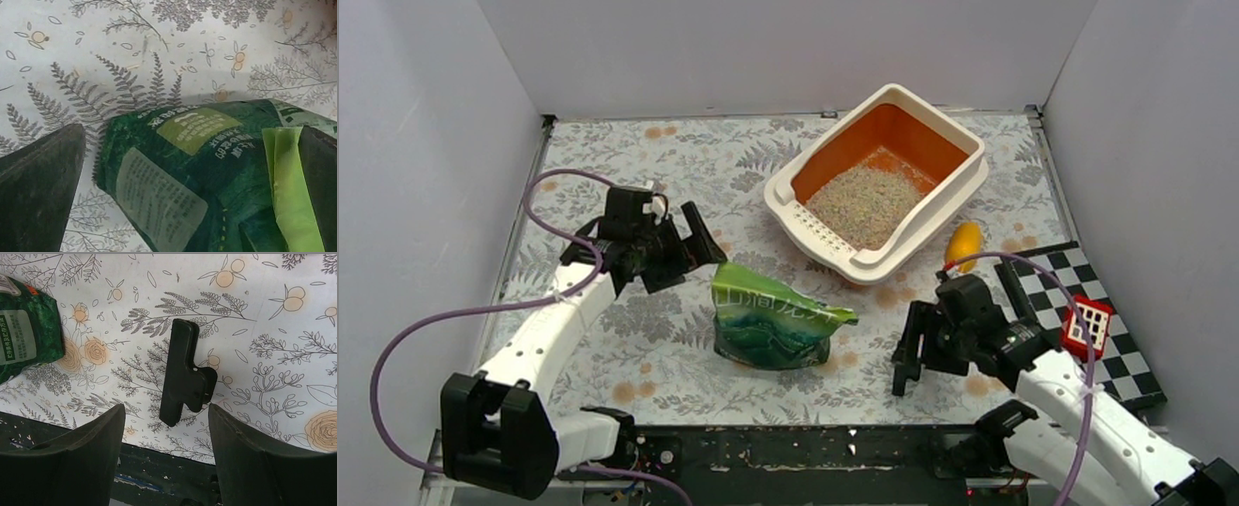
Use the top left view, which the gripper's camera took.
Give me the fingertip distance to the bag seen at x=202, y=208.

6.2 cm.

